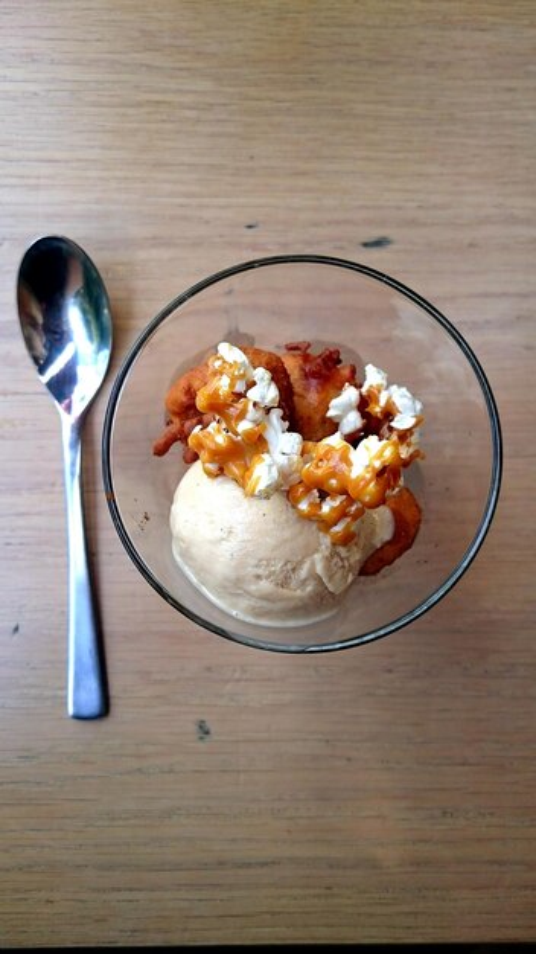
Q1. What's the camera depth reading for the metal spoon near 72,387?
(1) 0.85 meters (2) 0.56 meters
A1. (2)

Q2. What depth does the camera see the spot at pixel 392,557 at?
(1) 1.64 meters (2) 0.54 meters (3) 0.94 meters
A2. (2)

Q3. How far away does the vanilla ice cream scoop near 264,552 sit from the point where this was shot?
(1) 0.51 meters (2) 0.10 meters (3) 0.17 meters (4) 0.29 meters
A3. (1)

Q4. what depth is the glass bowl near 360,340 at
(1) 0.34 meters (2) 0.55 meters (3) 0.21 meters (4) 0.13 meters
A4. (2)

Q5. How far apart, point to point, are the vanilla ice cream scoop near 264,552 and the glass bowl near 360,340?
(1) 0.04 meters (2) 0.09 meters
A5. (2)

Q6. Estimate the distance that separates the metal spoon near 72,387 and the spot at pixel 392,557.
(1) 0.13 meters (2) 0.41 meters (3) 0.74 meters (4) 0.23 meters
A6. (1)

